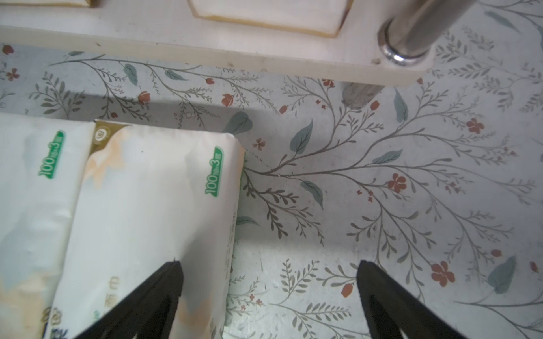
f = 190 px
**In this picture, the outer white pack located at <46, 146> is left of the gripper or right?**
left

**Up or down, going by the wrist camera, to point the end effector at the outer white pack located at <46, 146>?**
up

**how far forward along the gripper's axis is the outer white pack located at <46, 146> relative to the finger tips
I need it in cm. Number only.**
4.5

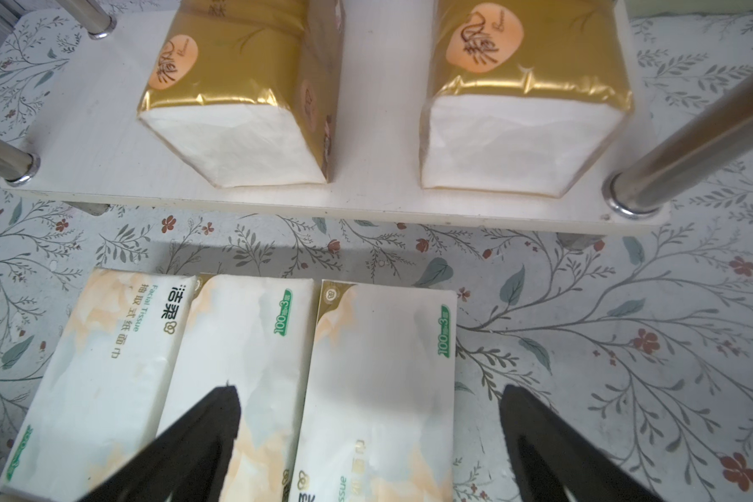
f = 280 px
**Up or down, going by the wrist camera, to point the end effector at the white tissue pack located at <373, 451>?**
down

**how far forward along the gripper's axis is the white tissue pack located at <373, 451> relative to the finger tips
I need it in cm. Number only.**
2.5

